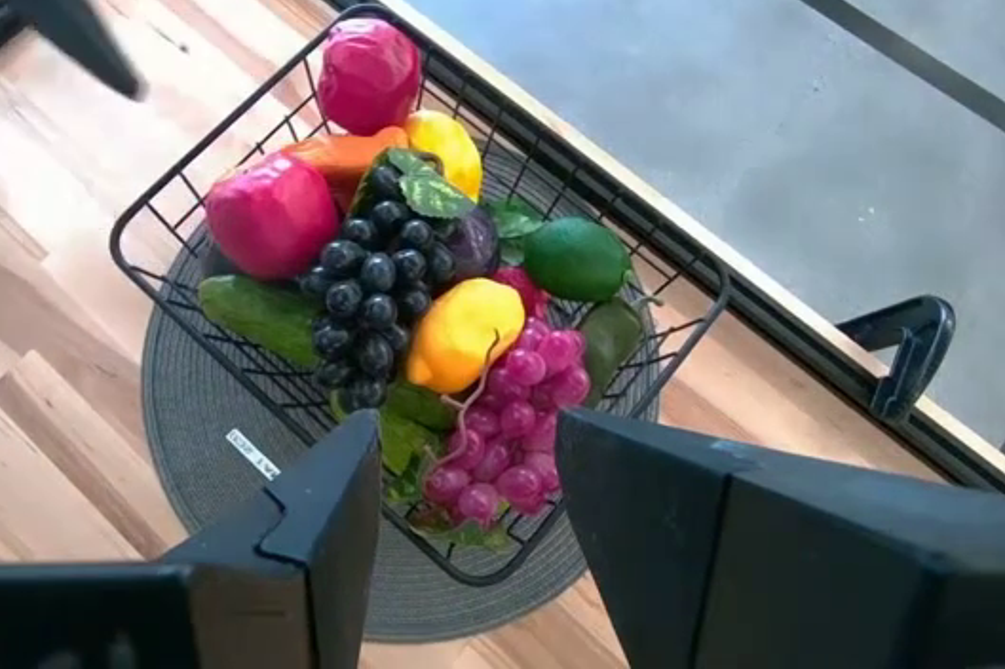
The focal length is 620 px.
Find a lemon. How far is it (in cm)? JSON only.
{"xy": [458, 327], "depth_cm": 30.8}
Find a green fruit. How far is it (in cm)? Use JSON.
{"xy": [578, 261], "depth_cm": 35.4}
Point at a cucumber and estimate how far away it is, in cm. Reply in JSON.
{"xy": [261, 312], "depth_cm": 33.7}
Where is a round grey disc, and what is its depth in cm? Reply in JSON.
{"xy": [200, 468], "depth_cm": 42.6}
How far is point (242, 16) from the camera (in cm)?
52.1
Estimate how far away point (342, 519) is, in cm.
7.0
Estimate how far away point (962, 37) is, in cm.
156.0
